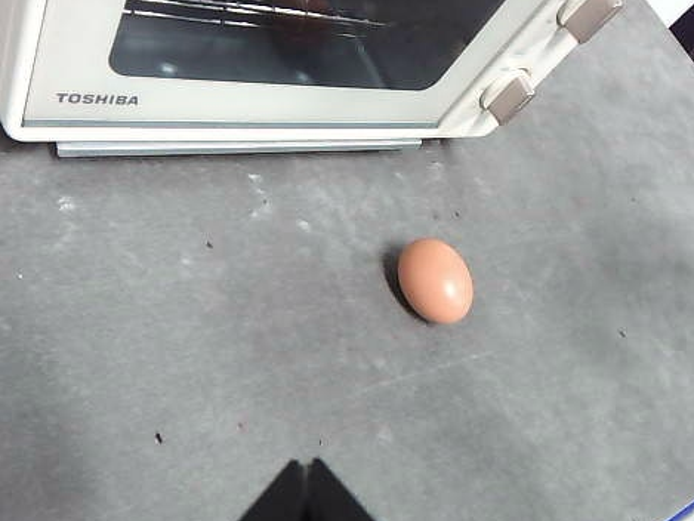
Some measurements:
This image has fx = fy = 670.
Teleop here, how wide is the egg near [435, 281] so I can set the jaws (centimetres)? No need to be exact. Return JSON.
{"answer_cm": 6}
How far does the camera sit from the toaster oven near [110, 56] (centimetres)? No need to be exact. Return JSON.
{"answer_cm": 31}
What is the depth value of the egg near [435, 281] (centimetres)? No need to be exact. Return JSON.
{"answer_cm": 43}
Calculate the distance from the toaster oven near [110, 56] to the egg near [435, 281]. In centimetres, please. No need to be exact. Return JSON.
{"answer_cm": 23}
